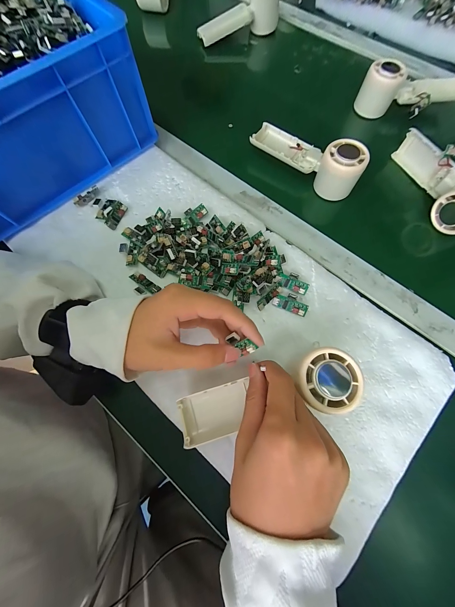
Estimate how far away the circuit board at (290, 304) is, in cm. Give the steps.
Edge pixels: (273, 298), (307, 311)
Physical span ≈ 4.2 cm
Span in the image = sqrt((307 - 273)^2 + (311 - 298)^2) = 36 px
Focal length ≈ 230 px
Depth = focal length * physical span / span in the image = 230 * 4.2 / 36 = 26.8 cm
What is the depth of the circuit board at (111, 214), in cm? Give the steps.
Edge pixels: (121, 202), (107, 226)
Physical span ≈ 3.8 cm
Span in the image = sqrt((121 - 107)^2 + (226 - 202)^2) = 28 px
Depth = focal length * physical span / span in the image = 230 * 3.8 / 28 = 31.2 cm
